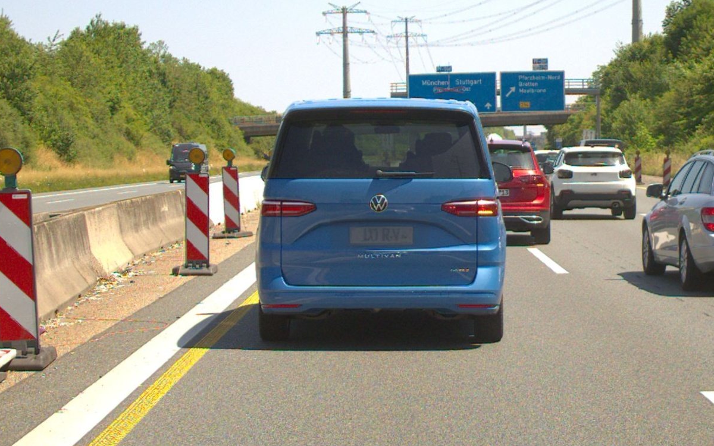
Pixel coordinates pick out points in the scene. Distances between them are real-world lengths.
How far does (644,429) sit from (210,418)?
7.91 ft

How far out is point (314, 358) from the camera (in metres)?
14.5

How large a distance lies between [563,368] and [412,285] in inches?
57.7

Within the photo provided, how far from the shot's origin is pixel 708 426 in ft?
36.6

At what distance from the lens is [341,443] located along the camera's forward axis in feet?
34.6

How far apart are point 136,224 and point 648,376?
14.5 m

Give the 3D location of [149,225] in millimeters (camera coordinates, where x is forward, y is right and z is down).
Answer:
(28455, -2879, 25)

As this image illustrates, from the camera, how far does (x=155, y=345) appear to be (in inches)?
613

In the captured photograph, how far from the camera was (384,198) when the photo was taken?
14803 millimetres

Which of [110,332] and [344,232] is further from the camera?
[110,332]

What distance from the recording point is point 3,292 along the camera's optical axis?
1571cm

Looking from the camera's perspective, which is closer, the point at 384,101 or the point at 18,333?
the point at 18,333

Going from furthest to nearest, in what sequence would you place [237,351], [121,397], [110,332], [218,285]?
[218,285], [110,332], [237,351], [121,397]

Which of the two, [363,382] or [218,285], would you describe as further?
[218,285]

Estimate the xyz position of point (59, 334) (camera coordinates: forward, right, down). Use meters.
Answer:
(16.47, -2.38, 0.89)

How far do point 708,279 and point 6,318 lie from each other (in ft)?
27.0

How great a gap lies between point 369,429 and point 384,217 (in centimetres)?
398

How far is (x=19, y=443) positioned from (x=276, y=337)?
504 centimetres

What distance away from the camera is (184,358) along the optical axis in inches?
576

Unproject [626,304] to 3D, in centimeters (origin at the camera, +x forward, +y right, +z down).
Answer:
(1931, 256, 77)

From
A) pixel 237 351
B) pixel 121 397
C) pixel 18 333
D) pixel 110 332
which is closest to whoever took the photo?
pixel 121 397

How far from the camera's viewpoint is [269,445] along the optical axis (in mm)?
10345

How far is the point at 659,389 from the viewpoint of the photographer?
12.6m
